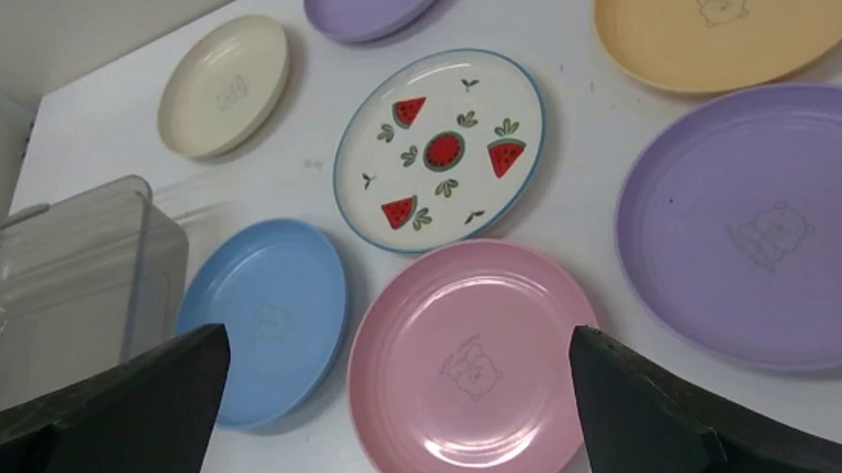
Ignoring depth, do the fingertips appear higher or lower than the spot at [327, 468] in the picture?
higher

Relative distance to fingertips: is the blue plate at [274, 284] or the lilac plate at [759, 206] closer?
lilac plate

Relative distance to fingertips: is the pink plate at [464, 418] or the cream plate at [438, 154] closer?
pink plate

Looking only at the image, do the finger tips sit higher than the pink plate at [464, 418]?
yes

